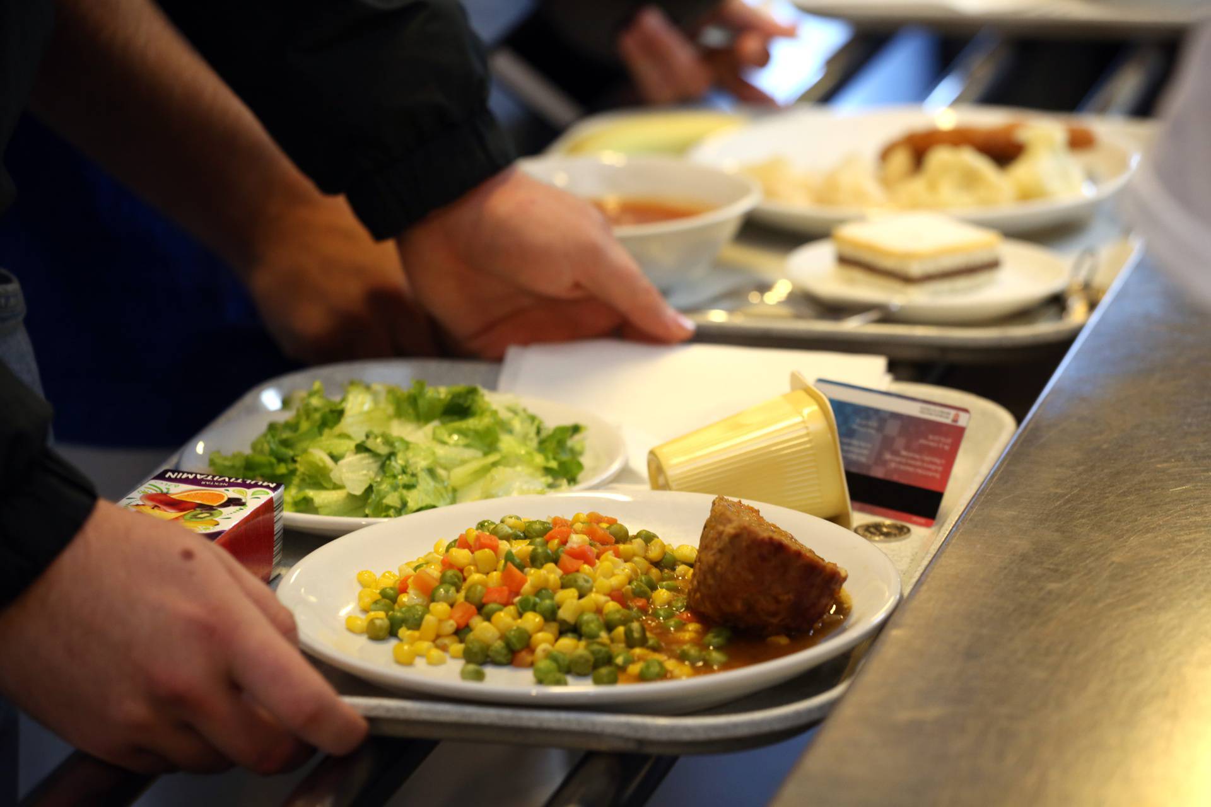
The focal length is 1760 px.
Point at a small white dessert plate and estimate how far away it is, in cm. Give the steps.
Position in the image: (936, 306)
Edge pixels: (788, 277), (1062, 287)
Size in pixels = sqrt((1062 - 788)^2 + (287 - 277)^2) = 274 px
Real size ≈ 16.8 cm
Depth = focal length * real size / size in pixels = 1760 * 16.8 / 274 = 107.9 cm
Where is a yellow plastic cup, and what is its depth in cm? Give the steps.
Position in the image: (764, 458)
Edge pixels: (648, 458), (839, 455)
Size in pixels = sqrt((839 - 648)^2 + (458 - 455)^2) = 191 px
Real size ≈ 9.0 cm
Depth = focal length * real size / size in pixels = 1760 * 9.0 / 191 = 82.9 cm
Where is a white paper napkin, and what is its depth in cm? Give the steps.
Position in the image: (670, 384)
Edge pixels: (499, 388), (888, 376)
Size in pixels = sqrt((888 - 499)^2 + (388 - 376)^2) = 389 px
Real size ≈ 21.4 cm
Depth = focal length * real size / size in pixels = 1760 * 21.4 / 389 = 96.8 cm
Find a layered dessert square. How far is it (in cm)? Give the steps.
Position in the image: (918, 252)
Edge pixels: (834, 246), (999, 256)
Size in pixels = sqrt((999 - 834)^2 + (256 - 246)^2) = 165 px
Real size ≈ 10.1 cm
Depth = focal length * real size / size in pixels = 1760 * 10.1 / 165 = 107.7 cm
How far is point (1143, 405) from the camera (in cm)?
85.0
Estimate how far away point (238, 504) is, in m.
0.768
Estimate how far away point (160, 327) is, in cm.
134.8
